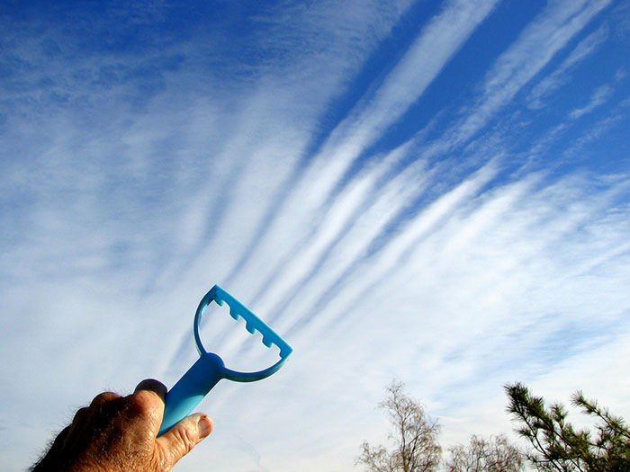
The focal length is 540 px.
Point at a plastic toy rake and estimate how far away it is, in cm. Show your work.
Pixel: (215, 362)
Opposite edges: (157, 434), (255, 316)
Apparent size = sqrt((255 - 157)^2 + (434 - 316)^2) = 153 px
Real size ≈ 13.0 cm
Distance from the camera = focal length * real size / apparent size = 540 * 13.0 / 153 = 45.9 cm
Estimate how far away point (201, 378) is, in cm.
45.3
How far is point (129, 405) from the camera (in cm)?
36.8
